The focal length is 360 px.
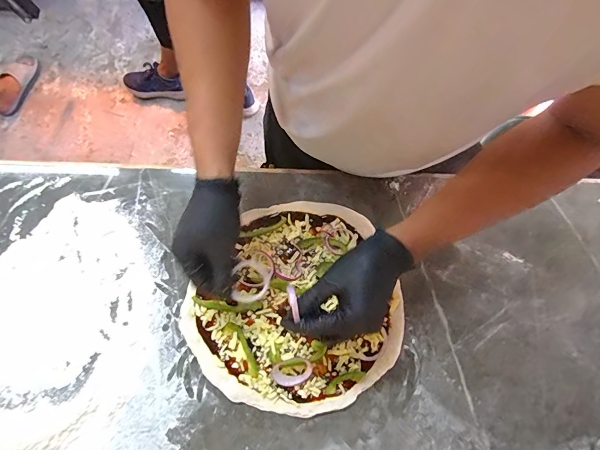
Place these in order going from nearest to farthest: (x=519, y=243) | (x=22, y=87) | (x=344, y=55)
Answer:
(x=344, y=55) < (x=519, y=243) < (x=22, y=87)

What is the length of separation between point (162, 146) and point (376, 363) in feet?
4.49

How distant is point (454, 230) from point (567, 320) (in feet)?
0.91

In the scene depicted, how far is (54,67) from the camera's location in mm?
1626

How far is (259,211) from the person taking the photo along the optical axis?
1.772 ft

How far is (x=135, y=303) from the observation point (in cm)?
52.1

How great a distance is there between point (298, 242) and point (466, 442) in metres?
0.36

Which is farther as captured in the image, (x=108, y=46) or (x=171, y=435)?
(x=108, y=46)

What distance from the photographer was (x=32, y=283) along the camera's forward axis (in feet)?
1.73

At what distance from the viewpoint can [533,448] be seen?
1.581 feet

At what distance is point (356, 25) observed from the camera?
0.27 m

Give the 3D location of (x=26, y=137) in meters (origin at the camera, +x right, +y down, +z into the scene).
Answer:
(-1.185, -0.380, 1.540)

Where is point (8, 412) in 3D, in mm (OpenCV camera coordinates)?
(-403, 258, 490)

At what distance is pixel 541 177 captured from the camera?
0.38m

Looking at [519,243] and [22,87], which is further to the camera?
[22,87]

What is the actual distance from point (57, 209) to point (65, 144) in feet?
4.04

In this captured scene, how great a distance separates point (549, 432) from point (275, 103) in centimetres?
59.5

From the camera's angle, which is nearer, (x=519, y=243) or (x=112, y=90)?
(x=519, y=243)

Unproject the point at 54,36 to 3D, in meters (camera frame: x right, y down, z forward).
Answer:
(-1.140, -0.873, 1.649)

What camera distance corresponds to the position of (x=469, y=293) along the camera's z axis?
52.4 cm

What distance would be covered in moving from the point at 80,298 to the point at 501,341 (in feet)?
2.02

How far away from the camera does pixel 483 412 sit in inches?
19.26

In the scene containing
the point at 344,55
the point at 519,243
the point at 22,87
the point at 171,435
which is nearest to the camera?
the point at 344,55
